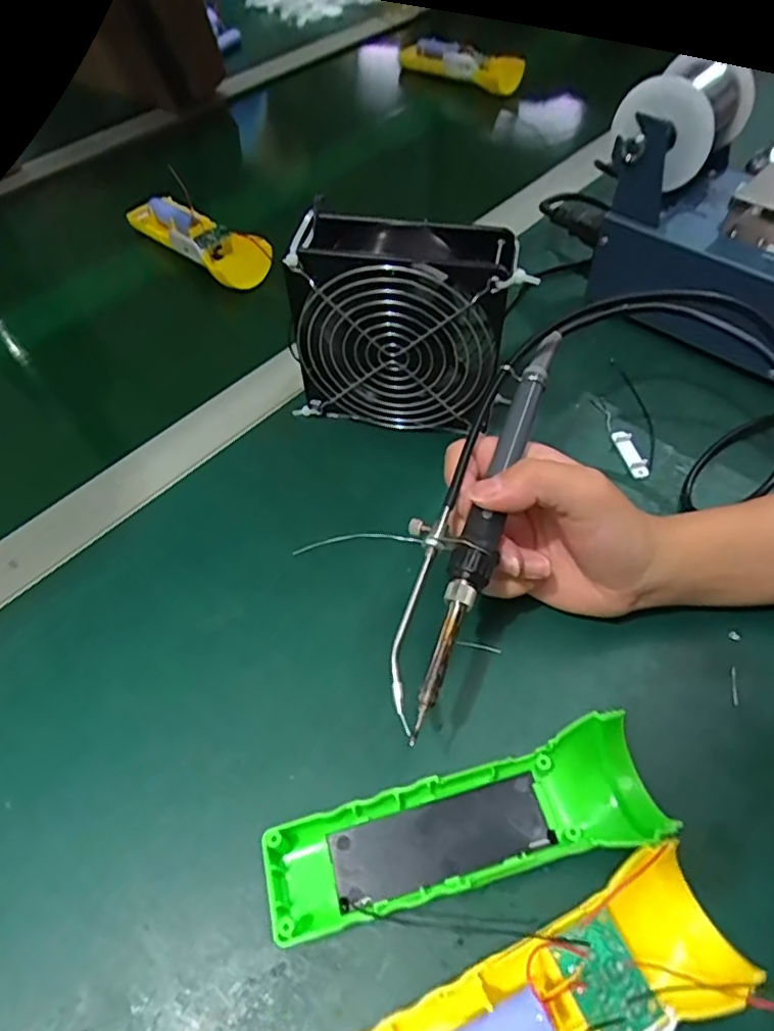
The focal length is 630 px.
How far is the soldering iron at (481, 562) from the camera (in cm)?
29.5
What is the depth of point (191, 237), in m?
0.525
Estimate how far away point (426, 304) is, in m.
0.354
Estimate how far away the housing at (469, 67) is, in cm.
73.8
